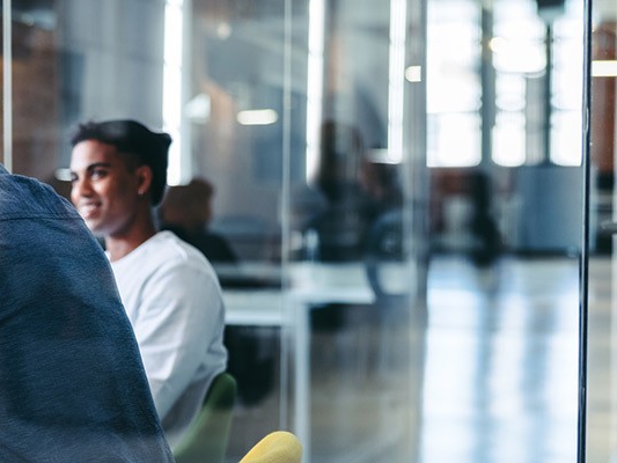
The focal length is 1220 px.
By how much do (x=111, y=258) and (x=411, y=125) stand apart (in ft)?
5.45

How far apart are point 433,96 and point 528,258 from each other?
3.47 metres

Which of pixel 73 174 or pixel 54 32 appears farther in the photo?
pixel 54 32

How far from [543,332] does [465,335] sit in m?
0.59

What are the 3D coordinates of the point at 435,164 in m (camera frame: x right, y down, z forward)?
(0.49, -0.26, 4.78)

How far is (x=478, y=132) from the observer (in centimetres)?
611

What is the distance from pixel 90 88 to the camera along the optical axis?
3792mm

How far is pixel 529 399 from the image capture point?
542cm

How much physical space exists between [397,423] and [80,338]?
3059 mm

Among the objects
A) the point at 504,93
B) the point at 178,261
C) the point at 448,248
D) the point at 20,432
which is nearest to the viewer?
the point at 20,432

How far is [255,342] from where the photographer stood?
4.09 metres

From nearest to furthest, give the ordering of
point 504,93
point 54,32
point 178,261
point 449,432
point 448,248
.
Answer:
point 178,261
point 54,32
point 449,432
point 504,93
point 448,248

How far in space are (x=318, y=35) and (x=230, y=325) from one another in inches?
39.5

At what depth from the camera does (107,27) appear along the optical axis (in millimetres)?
3801

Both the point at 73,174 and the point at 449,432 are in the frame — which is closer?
the point at 73,174

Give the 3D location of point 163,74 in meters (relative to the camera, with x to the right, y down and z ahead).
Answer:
(-0.46, -0.50, 3.84)

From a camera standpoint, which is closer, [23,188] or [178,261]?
[23,188]

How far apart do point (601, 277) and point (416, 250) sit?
4.04 ft

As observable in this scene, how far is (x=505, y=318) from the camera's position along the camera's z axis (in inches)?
346

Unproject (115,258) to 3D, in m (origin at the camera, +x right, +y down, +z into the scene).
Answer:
(-0.45, 0.06, 2.78)

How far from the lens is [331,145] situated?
407cm

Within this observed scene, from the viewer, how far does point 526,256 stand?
7588 millimetres

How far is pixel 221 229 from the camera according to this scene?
4.01 m
